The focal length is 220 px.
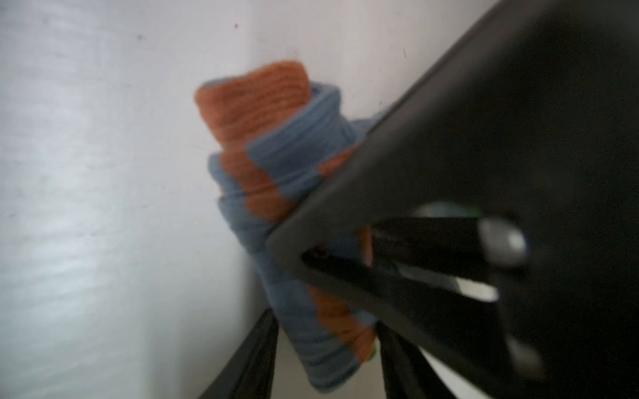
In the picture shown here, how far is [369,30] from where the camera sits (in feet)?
0.35

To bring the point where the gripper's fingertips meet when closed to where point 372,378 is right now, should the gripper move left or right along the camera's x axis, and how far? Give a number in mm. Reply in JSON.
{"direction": "right", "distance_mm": 29}

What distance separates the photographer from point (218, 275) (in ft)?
0.28

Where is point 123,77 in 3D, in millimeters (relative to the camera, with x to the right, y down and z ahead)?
(-60, -32, 65)

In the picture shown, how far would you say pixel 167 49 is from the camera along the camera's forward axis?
0.07 metres

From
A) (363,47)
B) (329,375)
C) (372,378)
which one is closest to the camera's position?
(329,375)

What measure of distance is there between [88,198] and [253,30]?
73mm

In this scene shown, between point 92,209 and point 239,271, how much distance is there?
0.05 m

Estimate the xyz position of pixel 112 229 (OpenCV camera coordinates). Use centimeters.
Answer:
(-6.5, 1.0, 6.8)

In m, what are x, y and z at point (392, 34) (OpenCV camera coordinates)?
(0.034, -0.077, 0.115)

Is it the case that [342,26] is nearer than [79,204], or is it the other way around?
[79,204]

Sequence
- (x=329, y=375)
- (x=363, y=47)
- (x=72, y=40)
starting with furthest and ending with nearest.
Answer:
1. (x=363, y=47)
2. (x=329, y=375)
3. (x=72, y=40)

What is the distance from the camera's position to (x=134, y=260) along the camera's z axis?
71mm

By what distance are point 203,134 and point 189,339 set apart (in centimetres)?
7.0

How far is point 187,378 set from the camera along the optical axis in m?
0.08

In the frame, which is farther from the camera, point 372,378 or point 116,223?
point 372,378

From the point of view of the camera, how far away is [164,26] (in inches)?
2.71

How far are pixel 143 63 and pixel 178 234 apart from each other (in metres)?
0.05

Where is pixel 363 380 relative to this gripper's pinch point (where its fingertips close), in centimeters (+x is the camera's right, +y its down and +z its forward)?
(2.2, 5.2, 3.6)

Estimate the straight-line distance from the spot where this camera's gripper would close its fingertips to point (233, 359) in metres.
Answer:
0.04

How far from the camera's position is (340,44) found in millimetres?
101

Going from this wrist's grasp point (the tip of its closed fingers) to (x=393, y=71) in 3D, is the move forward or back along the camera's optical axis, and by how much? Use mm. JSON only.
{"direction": "forward", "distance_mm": 24}

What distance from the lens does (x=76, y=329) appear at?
66 millimetres

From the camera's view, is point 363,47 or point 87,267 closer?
point 87,267

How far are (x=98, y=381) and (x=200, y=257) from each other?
44mm

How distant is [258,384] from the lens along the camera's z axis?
0.07 m
